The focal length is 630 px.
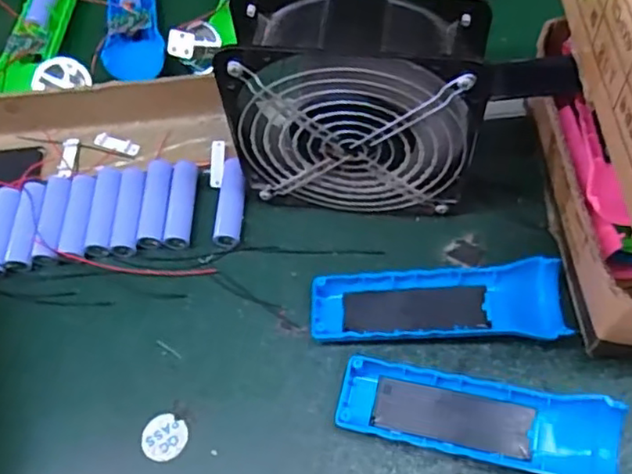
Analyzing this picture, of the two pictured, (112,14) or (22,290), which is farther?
(112,14)

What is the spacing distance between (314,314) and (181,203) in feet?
0.430

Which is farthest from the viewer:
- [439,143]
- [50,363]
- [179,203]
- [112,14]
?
[112,14]

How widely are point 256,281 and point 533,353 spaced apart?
18.5 centimetres

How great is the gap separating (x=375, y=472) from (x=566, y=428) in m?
0.111

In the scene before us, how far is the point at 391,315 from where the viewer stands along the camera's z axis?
397 mm

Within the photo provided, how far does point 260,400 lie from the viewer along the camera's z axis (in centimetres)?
38.7

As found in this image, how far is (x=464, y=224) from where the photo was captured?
17.07 inches

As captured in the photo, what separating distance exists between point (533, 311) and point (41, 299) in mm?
326

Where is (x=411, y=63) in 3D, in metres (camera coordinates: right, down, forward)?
(0.049, -0.090, 0.323)

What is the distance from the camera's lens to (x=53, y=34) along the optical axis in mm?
543

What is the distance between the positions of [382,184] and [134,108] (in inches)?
8.37

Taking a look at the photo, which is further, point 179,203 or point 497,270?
point 179,203

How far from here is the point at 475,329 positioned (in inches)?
14.92

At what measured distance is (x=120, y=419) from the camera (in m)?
0.387

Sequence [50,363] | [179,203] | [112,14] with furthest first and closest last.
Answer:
[112,14] > [179,203] > [50,363]

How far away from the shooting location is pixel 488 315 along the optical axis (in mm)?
388

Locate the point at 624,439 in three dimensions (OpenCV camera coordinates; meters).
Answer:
(0.177, 0.116, 0.356)

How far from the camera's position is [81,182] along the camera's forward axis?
1.524 feet

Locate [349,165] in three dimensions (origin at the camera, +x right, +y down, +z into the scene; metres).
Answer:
(0.021, -0.045, 0.391)

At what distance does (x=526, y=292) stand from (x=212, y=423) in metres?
0.211

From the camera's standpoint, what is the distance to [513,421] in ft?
1.163

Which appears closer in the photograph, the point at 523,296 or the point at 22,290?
the point at 523,296
